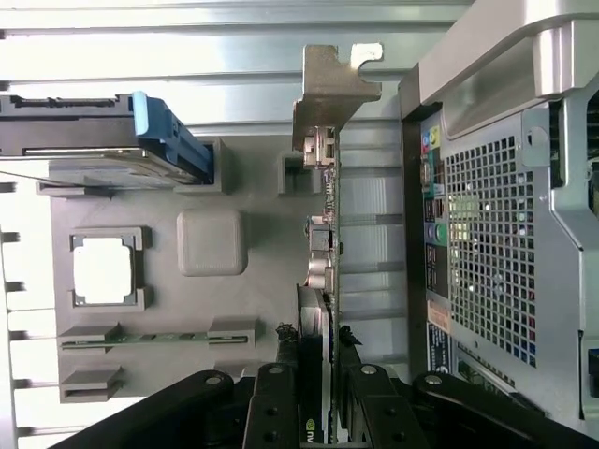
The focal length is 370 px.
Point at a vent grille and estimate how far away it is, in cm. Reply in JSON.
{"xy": [491, 214], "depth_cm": 19.8}
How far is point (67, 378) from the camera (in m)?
0.278
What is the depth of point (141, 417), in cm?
8.2
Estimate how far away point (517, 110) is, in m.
0.171
